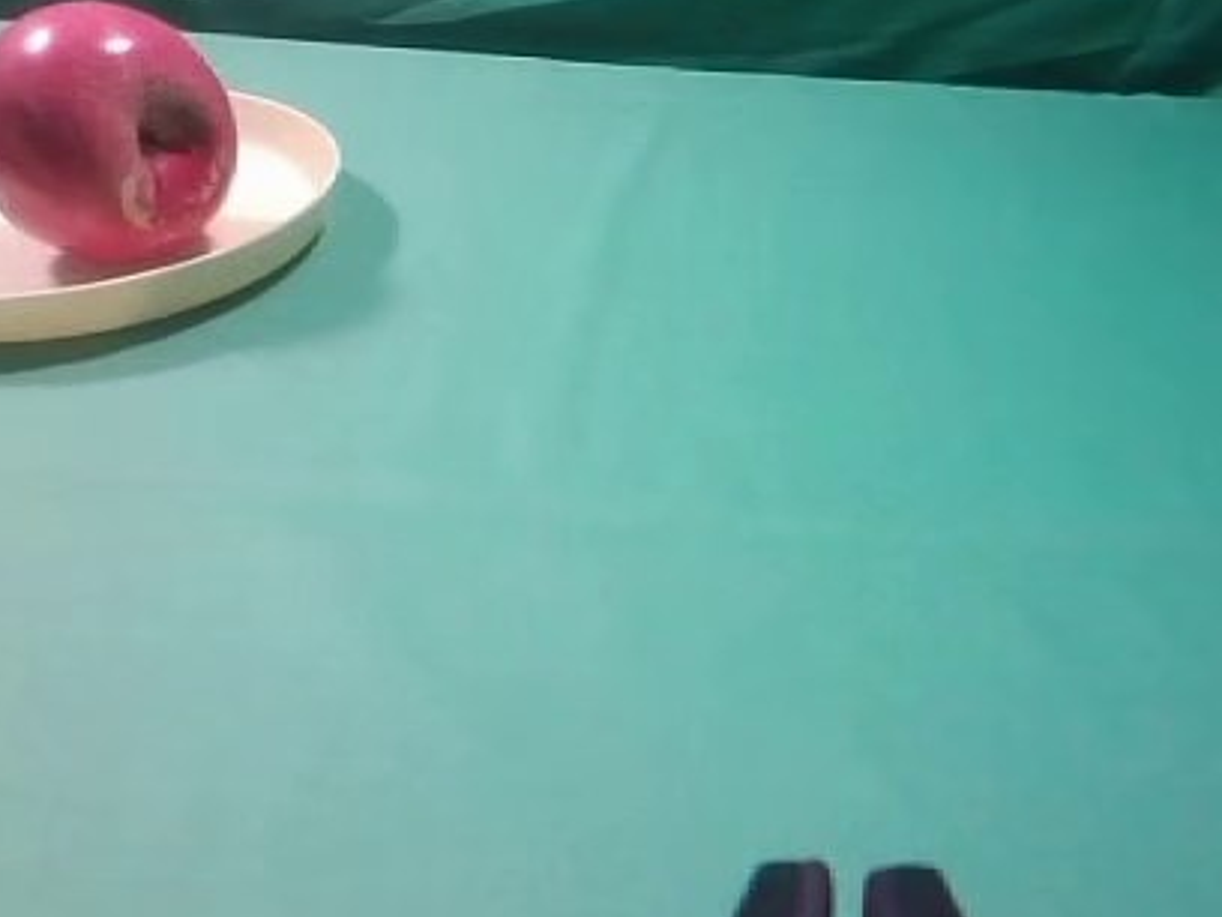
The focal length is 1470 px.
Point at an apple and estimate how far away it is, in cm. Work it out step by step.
Pixel: (97, 115)
Opposite edges: (44, 241), (155, 19)
Size in pixels = √((155 − 44)² + (241 − 19)²) = 248 px
Physical size ≈ 7.8 cm
Distance from the camera = focal length × physical size / size in pixels = 1470 × 7.8 / 248 = 46.2 cm
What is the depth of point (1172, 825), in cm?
31.8
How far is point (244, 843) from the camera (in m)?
0.306
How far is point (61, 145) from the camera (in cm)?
44.8
